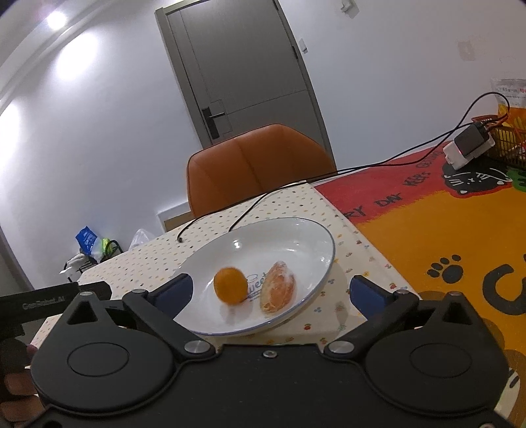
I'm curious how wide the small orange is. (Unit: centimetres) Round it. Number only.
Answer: 4
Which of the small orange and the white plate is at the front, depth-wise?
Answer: small orange
